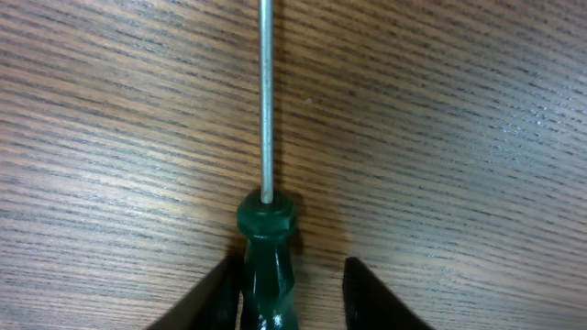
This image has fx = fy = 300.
As far as I can tell, the spot at (146,258) is 9 centimeters from the camera.
Looking through the camera, the spot at (122,81) is about 7 centimeters away.
The estimated depth of the spot at (332,121) from the camera is 8 centimeters.
The 3D distance between the spot at (429,146) and the spot at (441,17) comes to 3 centimeters.
From the viewpoint of this photo, the spot at (441,17) is 7 centimeters away.
Measured from the camera, the spot at (139,200) is 8 centimeters away.
